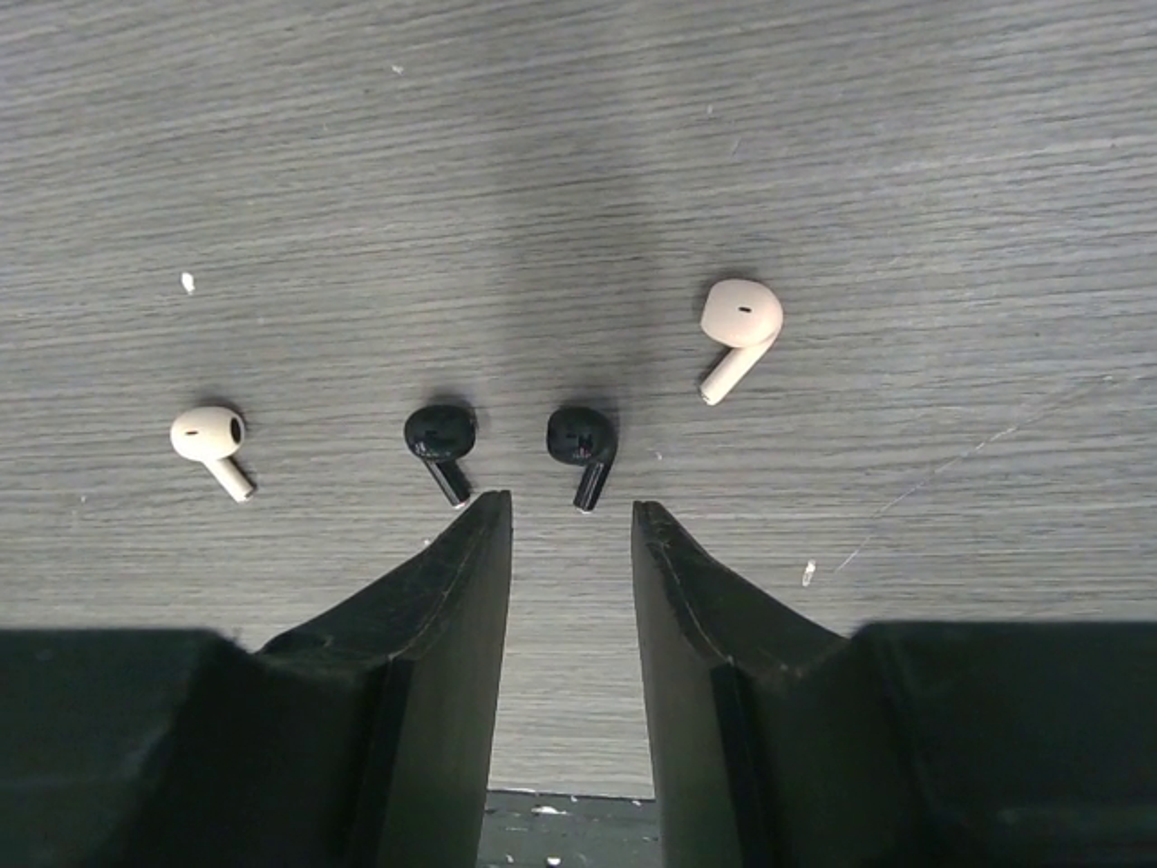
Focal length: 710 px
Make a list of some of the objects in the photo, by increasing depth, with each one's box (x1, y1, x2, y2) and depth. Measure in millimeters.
1. white wireless earbud: [700, 278, 783, 405]; 155 mm
2. black wireless earbud: [546, 407, 616, 514]; 178 mm
3. black wireless earbud: [403, 405, 475, 508]; 184 mm
4. white wireless earbud: [170, 407, 255, 503]; 194 mm

